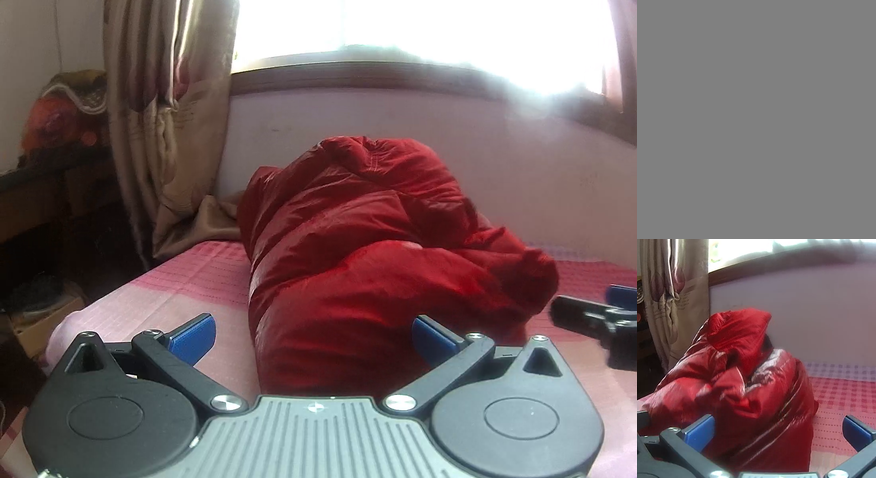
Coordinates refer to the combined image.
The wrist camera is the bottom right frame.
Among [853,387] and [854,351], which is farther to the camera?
[854,351]

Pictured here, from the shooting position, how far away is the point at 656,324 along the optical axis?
2.872ft

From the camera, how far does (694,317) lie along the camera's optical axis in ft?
2.810

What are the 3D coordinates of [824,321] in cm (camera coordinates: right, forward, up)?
(20.4, 57.9, 11.4)

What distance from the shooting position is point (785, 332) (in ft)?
2.213

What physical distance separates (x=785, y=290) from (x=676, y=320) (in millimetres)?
478

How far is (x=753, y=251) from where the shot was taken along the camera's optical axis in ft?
2.384

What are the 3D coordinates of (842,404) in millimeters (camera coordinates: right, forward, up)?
(179, 383, -96)

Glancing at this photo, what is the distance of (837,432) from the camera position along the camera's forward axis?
0.303m

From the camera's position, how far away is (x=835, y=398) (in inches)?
16.29

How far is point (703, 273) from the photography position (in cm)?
80.9

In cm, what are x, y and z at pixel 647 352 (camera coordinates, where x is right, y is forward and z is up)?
(-58.6, 96.0, 3.8)

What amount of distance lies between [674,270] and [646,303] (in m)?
0.284

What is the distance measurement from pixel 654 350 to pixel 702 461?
106.5cm

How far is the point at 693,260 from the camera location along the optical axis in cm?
79.3

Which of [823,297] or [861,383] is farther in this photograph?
[823,297]

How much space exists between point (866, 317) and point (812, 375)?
0.232 metres

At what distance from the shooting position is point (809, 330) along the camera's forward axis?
618 millimetres

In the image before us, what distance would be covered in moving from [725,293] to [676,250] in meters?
0.304

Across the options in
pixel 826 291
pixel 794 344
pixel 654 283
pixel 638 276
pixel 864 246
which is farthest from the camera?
pixel 638 276

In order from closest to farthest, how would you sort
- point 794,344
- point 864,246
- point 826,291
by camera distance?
1. point 864,246
2. point 826,291
3. point 794,344

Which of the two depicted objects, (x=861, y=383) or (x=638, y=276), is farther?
(x=638, y=276)

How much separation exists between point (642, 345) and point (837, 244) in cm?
98.6
